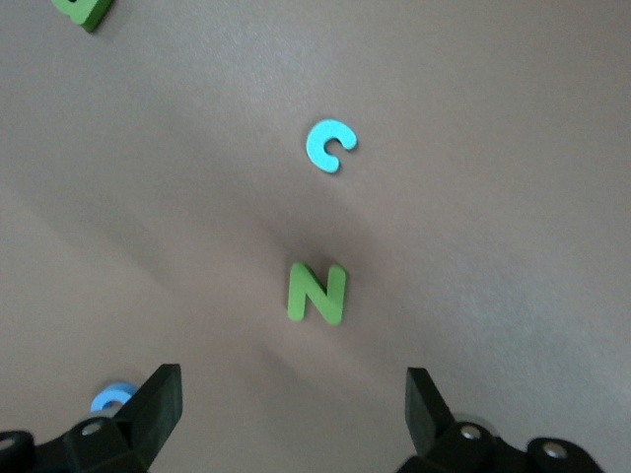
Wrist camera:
Query: For this image, determine the depth of the spot at (144,441). Answer in cm. Digits only.
Result: 11.8
Query: Depth to the spot at (542,84), please. Answer in cm. Digits only.
Result: 18.5
Query: distance from camera to the spot at (474,220), in cm? Digits only.
Result: 19.8
Query: Is the spot at (348,133) less than 30 cm out from the lens?
Result: Yes.
Query: What's the depth of the spot at (409,218) in this frame, in cm? Digits only.
Result: 20.1
Query: Find the distance between the spot at (447,266) and the camera. Answer in cm. Digits only.
Result: 20.4
Query: What's the z-distance of the spot at (502,222) from the camera, in cm? Digits only.
Result: 19.7
Query: Distance, the spot at (409,218) to the spot at (144,441), in cm? Digits only.
Result: 15.1
